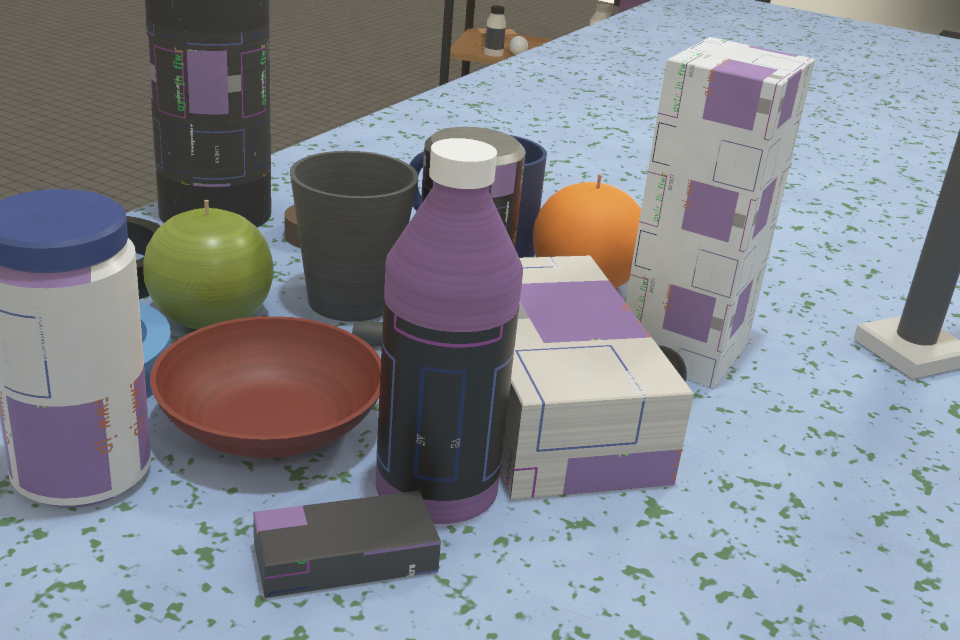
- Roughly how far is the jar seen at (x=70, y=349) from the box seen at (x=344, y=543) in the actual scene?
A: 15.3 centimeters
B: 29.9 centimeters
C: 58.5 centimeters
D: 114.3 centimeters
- A
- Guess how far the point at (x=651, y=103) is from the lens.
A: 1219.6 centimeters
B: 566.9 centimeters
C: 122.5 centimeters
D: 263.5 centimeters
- C
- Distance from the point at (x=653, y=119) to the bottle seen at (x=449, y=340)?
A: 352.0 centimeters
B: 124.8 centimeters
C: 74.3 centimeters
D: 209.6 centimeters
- C
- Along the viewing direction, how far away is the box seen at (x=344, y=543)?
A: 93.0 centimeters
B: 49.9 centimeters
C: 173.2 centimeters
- B
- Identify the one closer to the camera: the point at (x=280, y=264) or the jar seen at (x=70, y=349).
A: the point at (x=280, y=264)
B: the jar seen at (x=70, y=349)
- B
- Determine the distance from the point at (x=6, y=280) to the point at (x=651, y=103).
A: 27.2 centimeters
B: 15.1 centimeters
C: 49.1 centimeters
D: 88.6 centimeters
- D
